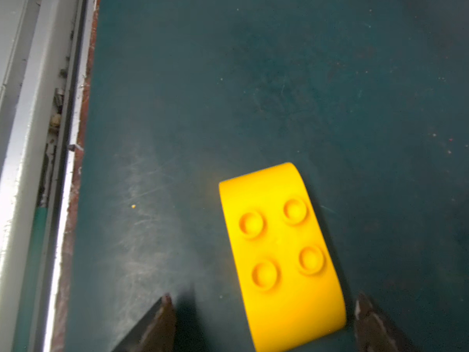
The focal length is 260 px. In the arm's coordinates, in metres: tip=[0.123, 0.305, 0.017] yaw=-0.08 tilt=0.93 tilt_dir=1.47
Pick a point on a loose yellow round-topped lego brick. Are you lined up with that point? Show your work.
Loose yellow round-topped lego brick: at (278, 257)
Where the gripper would land if it went straight down: (258, 313)
Error right in the picture ~ 0.007 m
Error up in the picture ~ 0.016 m
Picture right, in the arm's axes = (cos(yaw), sin(yaw)) = (cos(-0.08), sin(-0.08)) = (0.997, -0.080)
Picture up, in the arm's axes = (-sin(yaw), cos(yaw)) = (0.080, 0.997)
Move = error right * picture right + error up * picture up = 0.007 * (0.997, -0.080) + 0.016 * (0.080, 0.997) = (0.008, 0.015) m
New position = tip + move = (0.123, 0.305) + (0.008, 0.015) = (0.131, 0.320) m
Distance to move = sqrt(0.008**2 + 0.015**2) = 0.017 m
Lined up (within 0.02 m)? 0.017 < 0.02, so yes
